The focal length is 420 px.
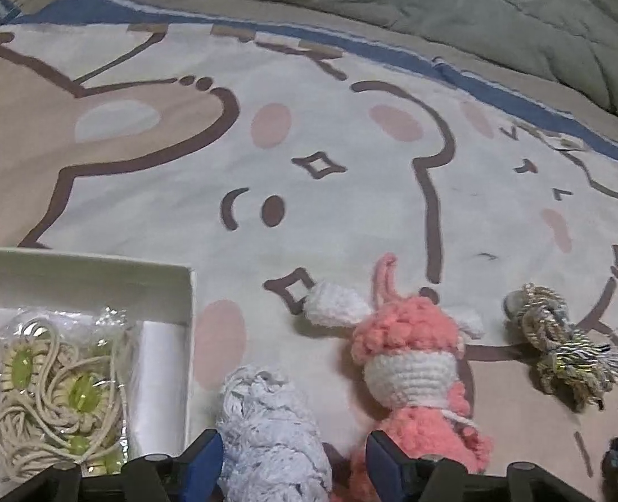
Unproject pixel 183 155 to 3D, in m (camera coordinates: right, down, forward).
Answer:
(-0.083, -0.066, 0.270)

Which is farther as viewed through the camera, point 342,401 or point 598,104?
point 598,104

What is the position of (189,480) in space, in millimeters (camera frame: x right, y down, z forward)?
(-31, 57, 92)

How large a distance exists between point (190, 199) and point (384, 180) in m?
0.133

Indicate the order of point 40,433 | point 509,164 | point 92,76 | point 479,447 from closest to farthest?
1. point 40,433
2. point 479,447
3. point 92,76
4. point 509,164

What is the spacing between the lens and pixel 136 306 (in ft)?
0.594

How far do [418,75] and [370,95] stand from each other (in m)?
0.073

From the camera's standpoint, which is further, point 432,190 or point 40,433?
point 432,190

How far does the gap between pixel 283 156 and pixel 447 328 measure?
0.162 meters

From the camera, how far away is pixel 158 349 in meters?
0.189

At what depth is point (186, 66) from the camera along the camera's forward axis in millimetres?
318

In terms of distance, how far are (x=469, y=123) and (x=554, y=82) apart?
355 mm

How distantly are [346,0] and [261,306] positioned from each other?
0.456 meters

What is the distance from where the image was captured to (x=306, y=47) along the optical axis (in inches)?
14.10

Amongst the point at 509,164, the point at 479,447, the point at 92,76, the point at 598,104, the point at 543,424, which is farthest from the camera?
the point at 598,104

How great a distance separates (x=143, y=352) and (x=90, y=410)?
0.051 metres

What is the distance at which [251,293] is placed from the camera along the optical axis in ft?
0.733

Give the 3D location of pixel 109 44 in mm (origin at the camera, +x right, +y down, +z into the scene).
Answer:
(-172, -198, 319)

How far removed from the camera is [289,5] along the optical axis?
1.585 ft

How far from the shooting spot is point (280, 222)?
25.3 cm

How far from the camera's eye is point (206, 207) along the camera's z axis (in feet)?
0.818

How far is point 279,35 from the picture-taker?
0.362 metres
